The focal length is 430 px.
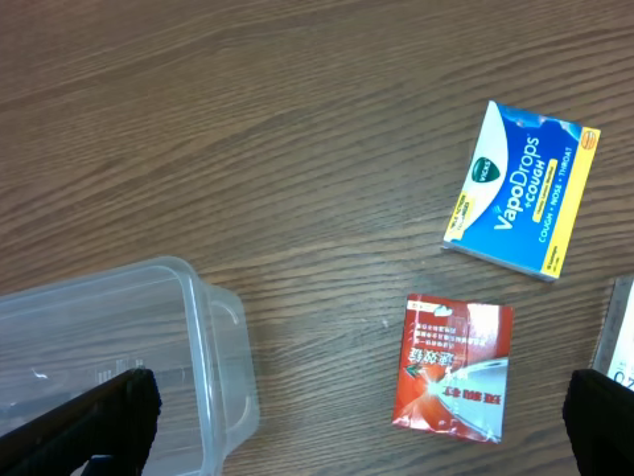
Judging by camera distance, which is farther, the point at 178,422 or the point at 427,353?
the point at 178,422

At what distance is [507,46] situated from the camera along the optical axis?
1.125 feet

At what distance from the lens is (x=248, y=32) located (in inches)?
15.88

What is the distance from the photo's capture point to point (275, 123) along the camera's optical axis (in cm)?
37.6

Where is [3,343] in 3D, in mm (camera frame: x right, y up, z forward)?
(-267, -90, 389)

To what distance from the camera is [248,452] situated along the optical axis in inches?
12.67

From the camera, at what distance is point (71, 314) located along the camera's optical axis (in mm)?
381

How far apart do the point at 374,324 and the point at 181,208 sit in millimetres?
192

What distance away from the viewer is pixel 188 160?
38.8cm

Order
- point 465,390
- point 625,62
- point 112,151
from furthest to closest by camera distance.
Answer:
point 112,151 > point 625,62 > point 465,390

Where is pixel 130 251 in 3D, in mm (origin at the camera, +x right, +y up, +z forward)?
(-158, -12, 381)

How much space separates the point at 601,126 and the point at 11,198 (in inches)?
20.38

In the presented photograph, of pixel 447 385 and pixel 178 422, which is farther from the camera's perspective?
pixel 178 422

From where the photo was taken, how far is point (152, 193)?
15.29 inches

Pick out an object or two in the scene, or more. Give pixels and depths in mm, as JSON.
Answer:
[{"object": "red sachet", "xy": [456, 366], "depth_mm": 273}]

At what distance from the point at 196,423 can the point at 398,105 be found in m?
0.300

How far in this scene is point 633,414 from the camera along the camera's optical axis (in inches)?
2.62

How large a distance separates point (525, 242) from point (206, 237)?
0.817 ft
